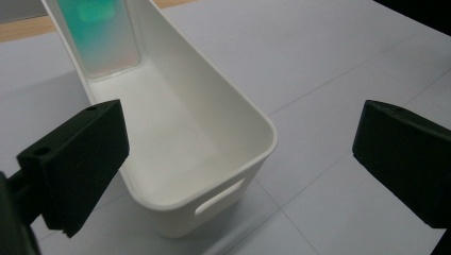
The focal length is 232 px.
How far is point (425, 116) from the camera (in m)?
0.32
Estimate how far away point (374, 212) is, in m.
0.23
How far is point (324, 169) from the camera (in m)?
0.25
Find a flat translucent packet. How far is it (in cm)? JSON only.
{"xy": [98, 32], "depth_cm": 28.7}
